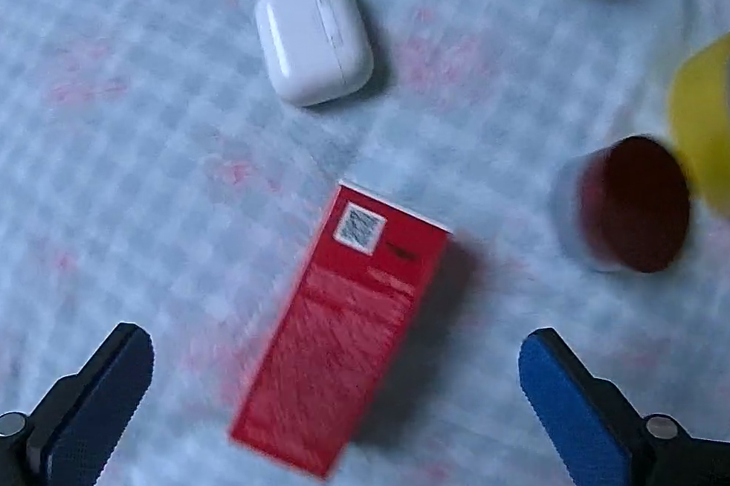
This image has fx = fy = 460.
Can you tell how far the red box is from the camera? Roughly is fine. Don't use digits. six inches
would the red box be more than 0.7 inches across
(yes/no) yes
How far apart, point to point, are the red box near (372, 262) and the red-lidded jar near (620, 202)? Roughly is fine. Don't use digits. four inches
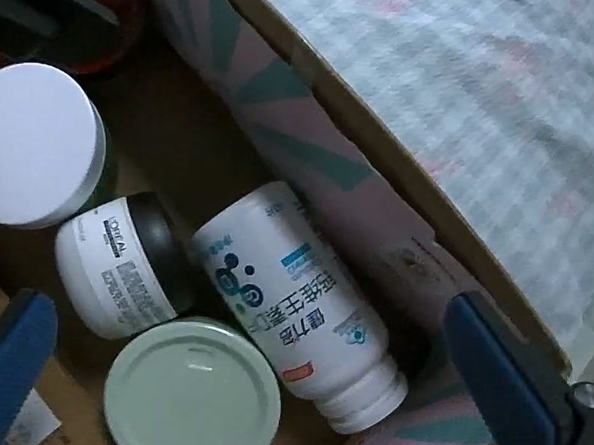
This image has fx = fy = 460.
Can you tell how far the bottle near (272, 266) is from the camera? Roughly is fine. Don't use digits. six inches
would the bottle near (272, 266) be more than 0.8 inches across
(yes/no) yes
